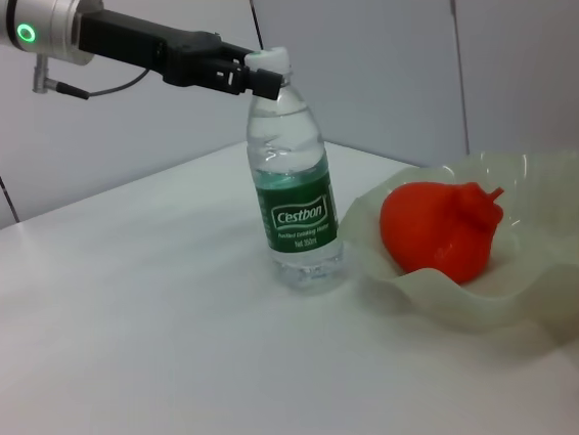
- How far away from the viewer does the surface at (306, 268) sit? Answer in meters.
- roughly 0.474m
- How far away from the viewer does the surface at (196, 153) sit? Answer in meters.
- roughly 0.921m
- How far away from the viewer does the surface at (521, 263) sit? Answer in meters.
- roughly 0.470m
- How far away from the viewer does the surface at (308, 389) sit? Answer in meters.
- roughly 0.393m
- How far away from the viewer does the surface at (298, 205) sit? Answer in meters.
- roughly 0.454m
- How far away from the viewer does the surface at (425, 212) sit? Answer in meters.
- roughly 0.445m
